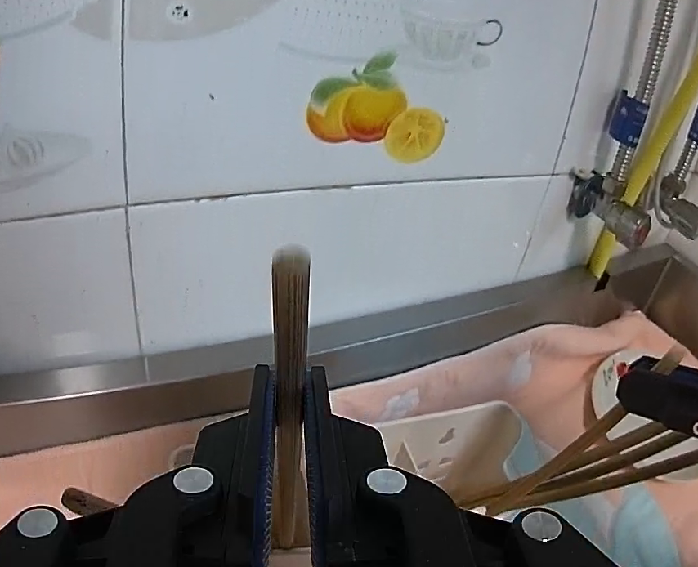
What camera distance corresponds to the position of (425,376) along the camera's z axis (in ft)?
1.344

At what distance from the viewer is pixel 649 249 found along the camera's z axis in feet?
1.850

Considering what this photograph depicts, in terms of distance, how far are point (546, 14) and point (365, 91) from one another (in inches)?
6.03

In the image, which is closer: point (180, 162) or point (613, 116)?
point (180, 162)

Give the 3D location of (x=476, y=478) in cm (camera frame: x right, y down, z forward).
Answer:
(8.6, 12.8, 30.7)

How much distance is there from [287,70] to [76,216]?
135 millimetres

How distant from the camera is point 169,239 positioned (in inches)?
10.62

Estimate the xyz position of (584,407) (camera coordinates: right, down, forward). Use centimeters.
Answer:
(25.0, 13.1, 47.9)

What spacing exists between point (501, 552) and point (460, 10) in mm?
287

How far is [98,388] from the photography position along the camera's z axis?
0.912 feet

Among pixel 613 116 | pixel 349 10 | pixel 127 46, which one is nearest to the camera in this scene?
pixel 127 46

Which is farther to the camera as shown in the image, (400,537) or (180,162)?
(180,162)

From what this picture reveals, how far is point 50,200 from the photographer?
22.1cm

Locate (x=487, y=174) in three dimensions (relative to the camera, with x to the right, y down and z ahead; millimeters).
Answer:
(103, -79, 357)

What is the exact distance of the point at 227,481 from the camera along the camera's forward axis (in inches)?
3.23

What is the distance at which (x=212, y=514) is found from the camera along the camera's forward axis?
0.074 meters

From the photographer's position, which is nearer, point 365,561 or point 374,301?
point 365,561

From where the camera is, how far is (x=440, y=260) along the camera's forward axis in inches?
15.22

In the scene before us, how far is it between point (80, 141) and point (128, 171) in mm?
31

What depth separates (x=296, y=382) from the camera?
0.116m

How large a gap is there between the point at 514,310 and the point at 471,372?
0.221 feet

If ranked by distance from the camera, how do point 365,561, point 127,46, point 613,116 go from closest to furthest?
point 365,561 → point 127,46 → point 613,116

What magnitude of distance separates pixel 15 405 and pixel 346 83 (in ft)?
0.903
